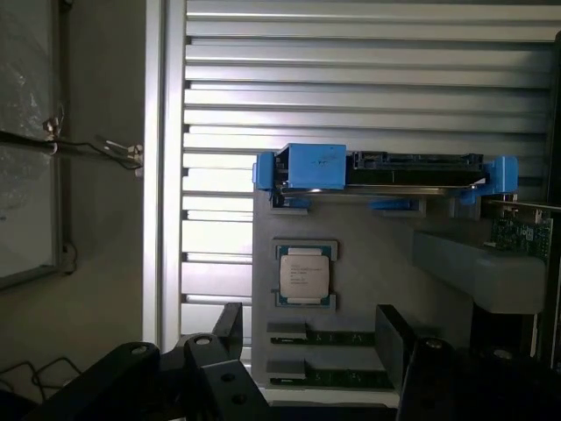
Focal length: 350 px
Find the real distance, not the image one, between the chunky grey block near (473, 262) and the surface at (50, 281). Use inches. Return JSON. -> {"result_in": 53.0}
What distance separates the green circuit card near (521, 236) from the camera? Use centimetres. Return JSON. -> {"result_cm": 24.8}
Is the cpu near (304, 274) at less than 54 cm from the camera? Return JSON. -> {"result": true}
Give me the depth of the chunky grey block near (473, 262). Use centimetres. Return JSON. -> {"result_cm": 19.2}
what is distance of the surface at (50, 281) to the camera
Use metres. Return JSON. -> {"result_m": 1.174}
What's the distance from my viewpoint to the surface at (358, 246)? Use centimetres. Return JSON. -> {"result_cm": 30.8}
